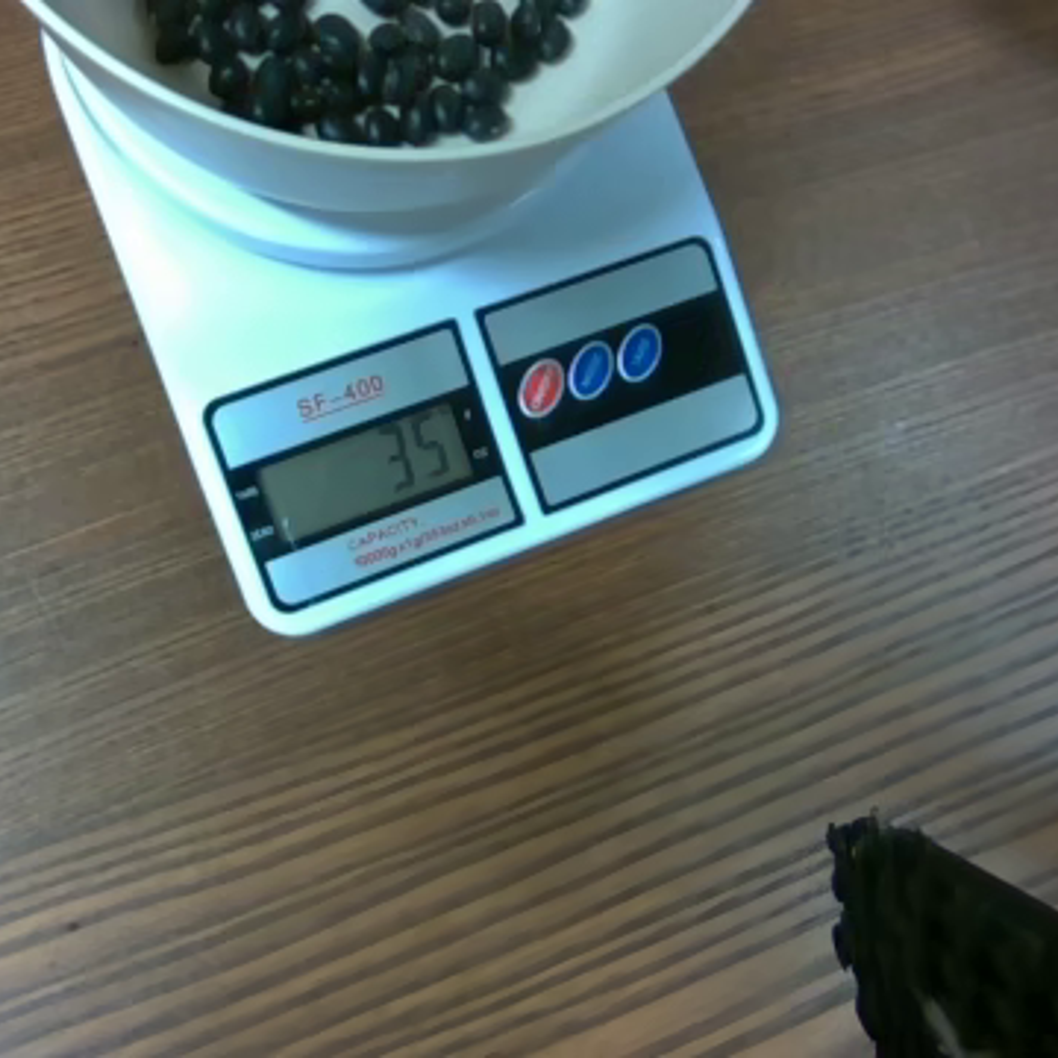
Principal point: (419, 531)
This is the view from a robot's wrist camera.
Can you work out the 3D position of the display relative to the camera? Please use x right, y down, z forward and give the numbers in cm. [-0.8, -1.6, 24.1]
